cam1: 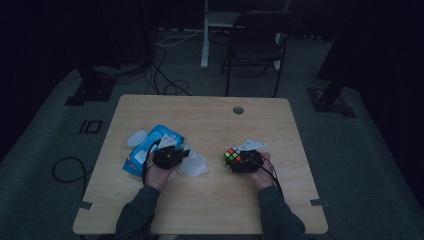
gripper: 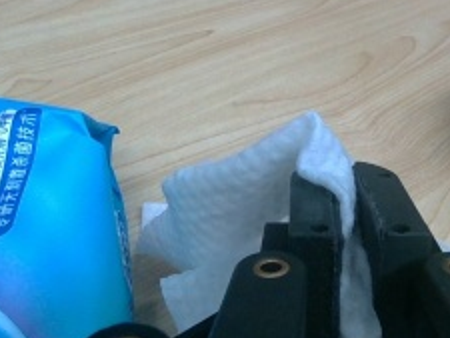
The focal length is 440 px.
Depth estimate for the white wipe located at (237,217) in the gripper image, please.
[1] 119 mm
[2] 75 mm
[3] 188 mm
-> 1
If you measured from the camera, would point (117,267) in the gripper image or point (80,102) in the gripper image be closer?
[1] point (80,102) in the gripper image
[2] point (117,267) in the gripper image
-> 2
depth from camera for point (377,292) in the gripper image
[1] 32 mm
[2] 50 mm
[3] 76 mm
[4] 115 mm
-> 3
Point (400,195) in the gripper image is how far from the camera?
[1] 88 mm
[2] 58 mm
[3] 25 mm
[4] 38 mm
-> 1
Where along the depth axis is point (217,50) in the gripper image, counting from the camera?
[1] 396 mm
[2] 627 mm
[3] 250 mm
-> 3
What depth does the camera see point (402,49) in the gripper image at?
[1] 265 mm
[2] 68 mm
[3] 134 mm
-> 1
